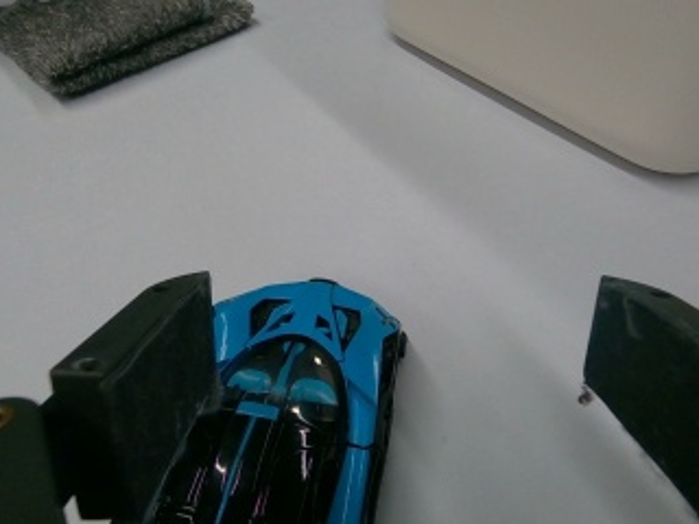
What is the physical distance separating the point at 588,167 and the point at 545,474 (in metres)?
0.16

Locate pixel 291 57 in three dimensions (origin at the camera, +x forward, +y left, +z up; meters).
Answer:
(0.335, 0.041, 0.145)

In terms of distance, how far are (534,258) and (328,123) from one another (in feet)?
0.47

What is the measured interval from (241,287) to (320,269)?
0.110 ft

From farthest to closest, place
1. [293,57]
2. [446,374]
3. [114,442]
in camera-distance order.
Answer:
1. [293,57]
2. [446,374]
3. [114,442]

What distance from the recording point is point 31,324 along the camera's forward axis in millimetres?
192

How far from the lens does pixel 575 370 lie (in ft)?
0.54

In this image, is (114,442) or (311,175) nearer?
(114,442)

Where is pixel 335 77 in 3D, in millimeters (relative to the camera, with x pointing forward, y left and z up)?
(313, 9, 122)

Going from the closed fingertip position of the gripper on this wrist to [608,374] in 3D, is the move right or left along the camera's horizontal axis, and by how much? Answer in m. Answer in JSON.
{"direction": "right", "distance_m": 0.039}

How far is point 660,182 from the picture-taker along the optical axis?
8.93 inches

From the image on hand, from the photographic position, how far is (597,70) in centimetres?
21.9

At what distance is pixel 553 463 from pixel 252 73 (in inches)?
11.44

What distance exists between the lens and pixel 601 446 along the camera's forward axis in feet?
0.48

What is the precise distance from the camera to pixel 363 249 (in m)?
0.21

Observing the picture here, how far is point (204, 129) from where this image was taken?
0.28 meters

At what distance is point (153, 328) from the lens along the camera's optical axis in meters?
0.07

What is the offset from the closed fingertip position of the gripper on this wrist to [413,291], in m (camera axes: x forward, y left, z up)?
(0.080, -0.016, -0.005)

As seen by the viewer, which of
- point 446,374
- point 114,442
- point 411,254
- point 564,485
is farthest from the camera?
point 411,254

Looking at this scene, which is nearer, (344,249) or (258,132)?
(344,249)

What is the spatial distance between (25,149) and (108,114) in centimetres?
5.1

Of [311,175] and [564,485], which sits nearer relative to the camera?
[564,485]

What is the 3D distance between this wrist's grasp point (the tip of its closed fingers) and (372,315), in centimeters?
4.9

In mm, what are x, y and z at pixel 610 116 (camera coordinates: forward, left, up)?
(225, -125, 70)

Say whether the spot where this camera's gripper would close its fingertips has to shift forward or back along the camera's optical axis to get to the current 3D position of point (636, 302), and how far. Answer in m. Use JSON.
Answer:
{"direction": "back", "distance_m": 0.031}

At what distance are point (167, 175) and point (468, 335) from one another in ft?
0.58

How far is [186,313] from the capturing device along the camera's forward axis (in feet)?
0.27
